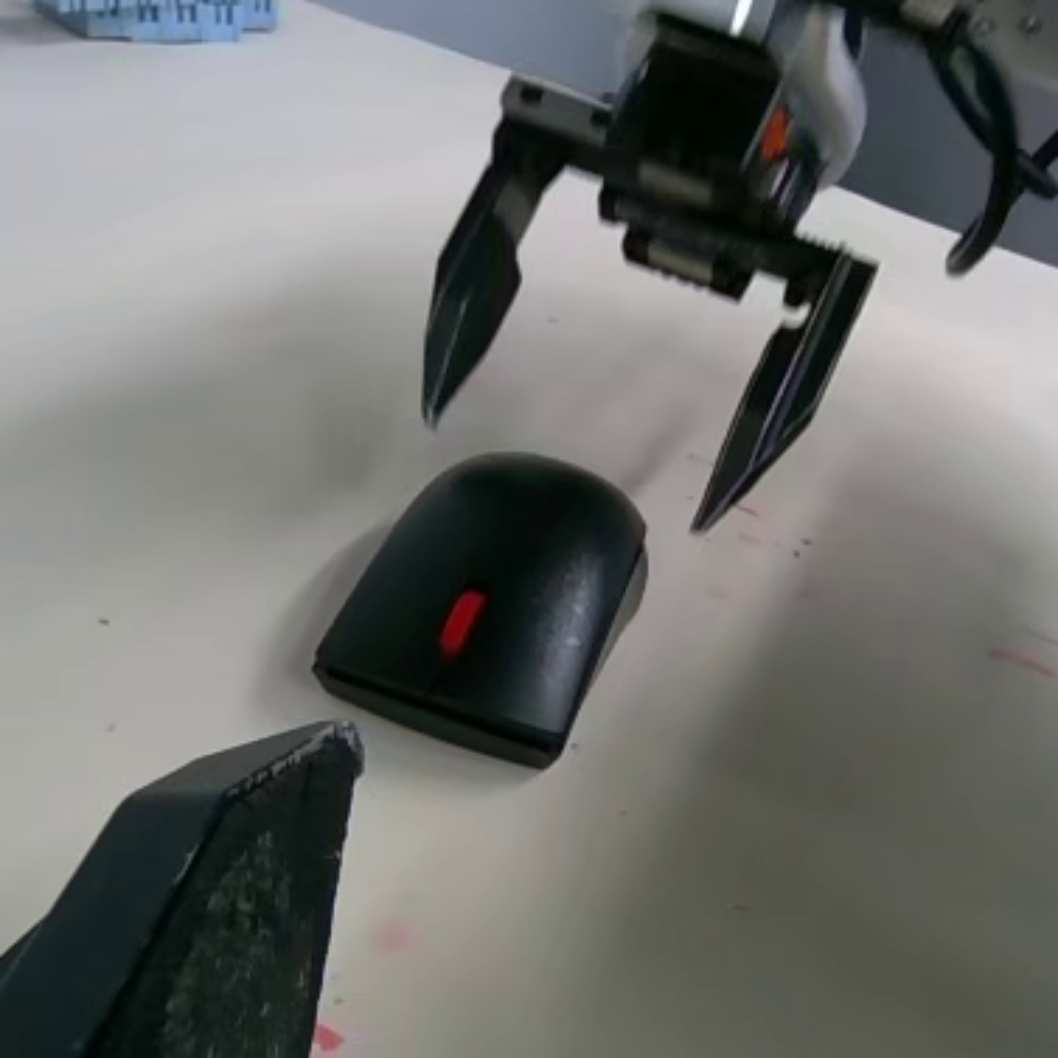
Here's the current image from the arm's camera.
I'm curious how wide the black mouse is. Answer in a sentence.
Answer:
My estimate is 5.9 cm.
